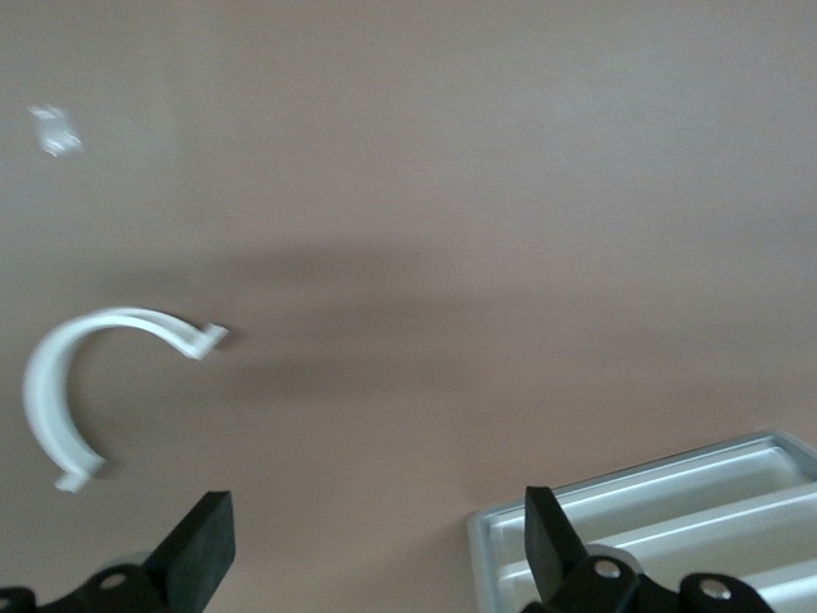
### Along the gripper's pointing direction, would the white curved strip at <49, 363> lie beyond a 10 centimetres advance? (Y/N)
Y

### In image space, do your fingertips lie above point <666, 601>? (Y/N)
Y

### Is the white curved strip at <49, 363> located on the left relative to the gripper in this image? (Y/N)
Y

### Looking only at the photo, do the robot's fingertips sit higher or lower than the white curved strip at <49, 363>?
lower

